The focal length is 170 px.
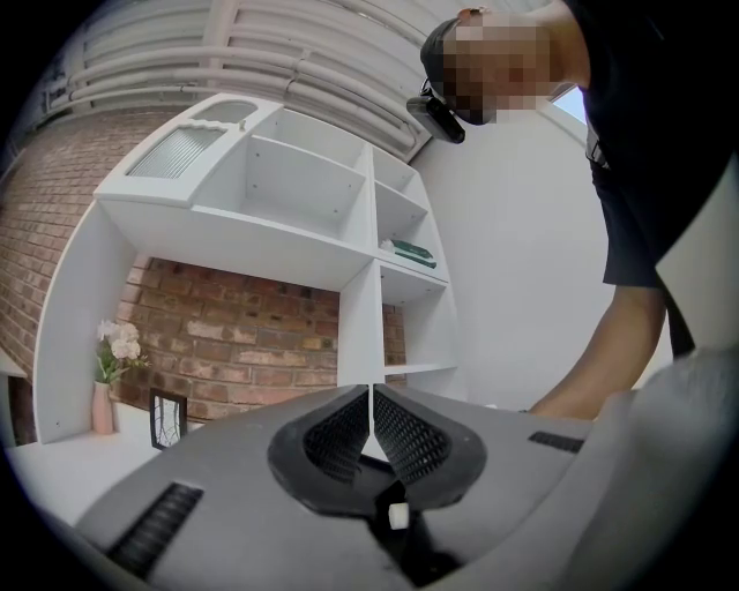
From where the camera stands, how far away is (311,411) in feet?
0.23

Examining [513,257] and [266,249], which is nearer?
[266,249]

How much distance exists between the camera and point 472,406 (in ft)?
0.22

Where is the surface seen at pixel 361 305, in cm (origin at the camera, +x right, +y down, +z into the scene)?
(-2.4, 2.3, 42.9)

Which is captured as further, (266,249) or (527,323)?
(527,323)

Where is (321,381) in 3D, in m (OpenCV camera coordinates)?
(-0.168, 0.288, 0.541)

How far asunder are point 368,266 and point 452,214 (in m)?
0.87

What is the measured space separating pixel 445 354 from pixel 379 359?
276 mm

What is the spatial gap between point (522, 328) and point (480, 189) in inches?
30.85

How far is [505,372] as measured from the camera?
1.980 feet

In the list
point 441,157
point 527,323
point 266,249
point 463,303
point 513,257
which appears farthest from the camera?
point 441,157

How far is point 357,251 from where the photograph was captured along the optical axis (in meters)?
0.39

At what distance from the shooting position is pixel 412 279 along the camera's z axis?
49.5 centimetres

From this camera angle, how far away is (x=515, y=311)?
0.62m

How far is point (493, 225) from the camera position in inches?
29.38

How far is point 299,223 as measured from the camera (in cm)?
62.0

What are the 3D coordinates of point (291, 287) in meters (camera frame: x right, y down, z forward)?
(-0.287, -0.029, 0.593)

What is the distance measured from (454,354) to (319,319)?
464 millimetres

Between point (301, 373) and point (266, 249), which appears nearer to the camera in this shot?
point (266, 249)

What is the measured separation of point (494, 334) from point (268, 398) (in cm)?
90.9

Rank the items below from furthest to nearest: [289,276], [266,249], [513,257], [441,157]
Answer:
1. [441,157]
2. [513,257]
3. [289,276]
4. [266,249]

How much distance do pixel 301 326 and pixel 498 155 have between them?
4.437 ft

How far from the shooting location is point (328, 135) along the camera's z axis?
0.59 meters
